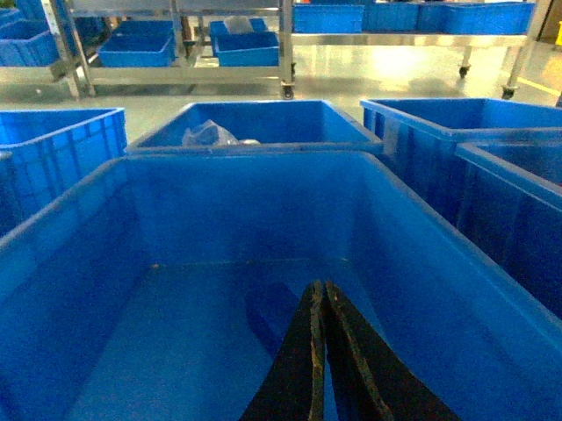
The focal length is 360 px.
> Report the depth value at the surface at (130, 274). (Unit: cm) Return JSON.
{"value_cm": 43.0}
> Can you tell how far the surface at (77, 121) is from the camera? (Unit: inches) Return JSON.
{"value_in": 34.0}
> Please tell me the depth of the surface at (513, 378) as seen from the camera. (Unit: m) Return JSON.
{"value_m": 0.178}
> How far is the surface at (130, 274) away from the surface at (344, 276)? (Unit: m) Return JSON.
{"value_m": 0.268}
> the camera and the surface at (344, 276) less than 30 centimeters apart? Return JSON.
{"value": false}
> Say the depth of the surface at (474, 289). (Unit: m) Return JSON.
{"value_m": 0.210}
